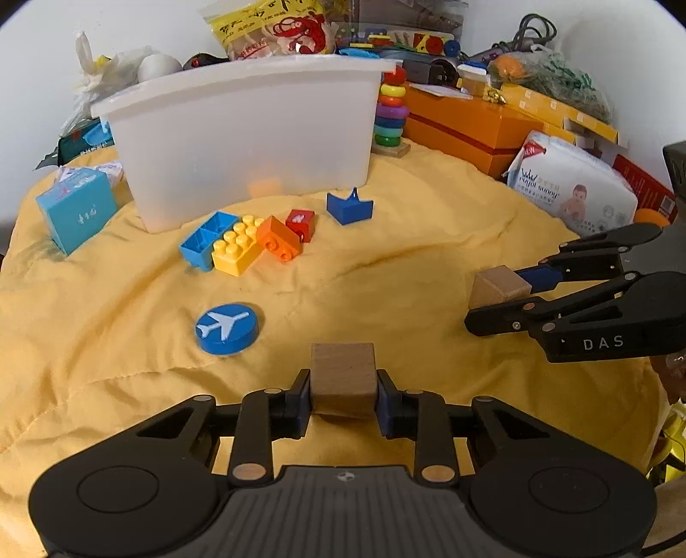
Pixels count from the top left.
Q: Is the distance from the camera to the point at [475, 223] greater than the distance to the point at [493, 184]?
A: no
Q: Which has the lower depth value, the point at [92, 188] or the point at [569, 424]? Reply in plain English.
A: Between the point at [92, 188] and the point at [569, 424], the one that comes first in depth is the point at [569, 424].
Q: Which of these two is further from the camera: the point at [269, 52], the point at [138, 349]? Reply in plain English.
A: Measured from the camera, the farther of the point at [269, 52] and the point at [138, 349] is the point at [269, 52].
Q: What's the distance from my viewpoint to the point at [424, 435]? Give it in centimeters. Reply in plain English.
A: The image puts the point at [424, 435] at a depth of 7.6 cm.
